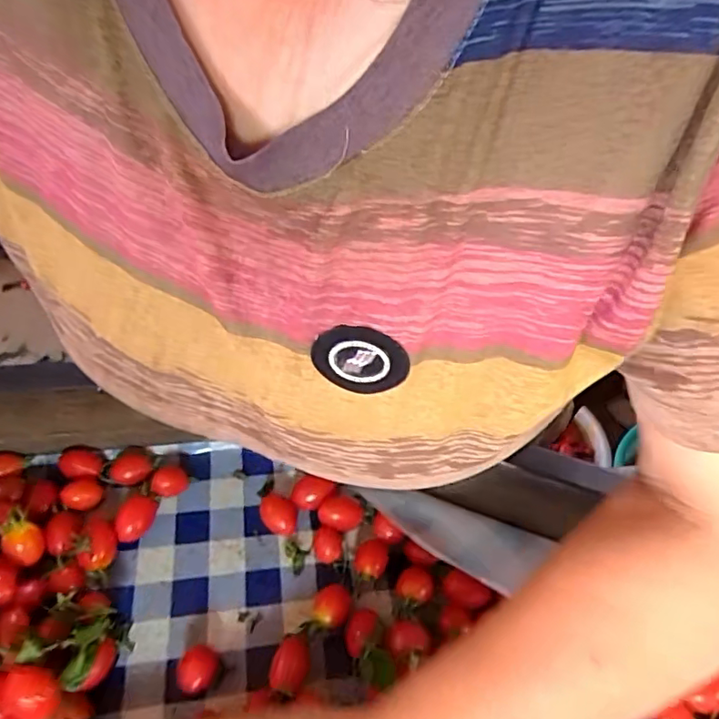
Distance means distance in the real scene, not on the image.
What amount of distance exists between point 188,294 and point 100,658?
0.785 ft

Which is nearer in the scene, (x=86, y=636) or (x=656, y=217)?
(x=656, y=217)

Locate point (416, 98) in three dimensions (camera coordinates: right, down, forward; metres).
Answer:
(0.017, -0.078, 0.167)

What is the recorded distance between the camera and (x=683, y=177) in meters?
0.142

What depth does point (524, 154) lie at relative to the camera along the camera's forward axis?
162 mm

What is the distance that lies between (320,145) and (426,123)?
37 mm

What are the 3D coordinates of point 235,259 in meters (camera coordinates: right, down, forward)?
(-0.048, -0.038, 0.214)

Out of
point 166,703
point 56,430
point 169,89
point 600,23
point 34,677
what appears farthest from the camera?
point 56,430

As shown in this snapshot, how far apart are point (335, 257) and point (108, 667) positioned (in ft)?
0.974

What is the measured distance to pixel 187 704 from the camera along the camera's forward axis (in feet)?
1.091

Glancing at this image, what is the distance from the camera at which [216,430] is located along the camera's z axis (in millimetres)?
270

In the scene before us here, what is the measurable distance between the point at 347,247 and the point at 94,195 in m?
0.101

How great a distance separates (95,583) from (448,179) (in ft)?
1.163

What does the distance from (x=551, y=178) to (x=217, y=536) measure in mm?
340

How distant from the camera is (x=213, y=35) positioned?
18.3cm

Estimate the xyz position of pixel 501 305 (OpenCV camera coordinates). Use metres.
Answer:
(0.048, -0.018, 0.187)

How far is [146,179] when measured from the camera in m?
0.207

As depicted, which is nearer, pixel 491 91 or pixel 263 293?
pixel 491 91

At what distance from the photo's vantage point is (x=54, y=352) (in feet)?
5.540

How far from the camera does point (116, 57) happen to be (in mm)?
187

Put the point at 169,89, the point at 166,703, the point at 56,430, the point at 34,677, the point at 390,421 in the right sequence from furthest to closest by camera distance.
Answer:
the point at 56,430 → the point at 166,703 → the point at 34,677 → the point at 390,421 → the point at 169,89

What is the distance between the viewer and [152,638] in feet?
1.165
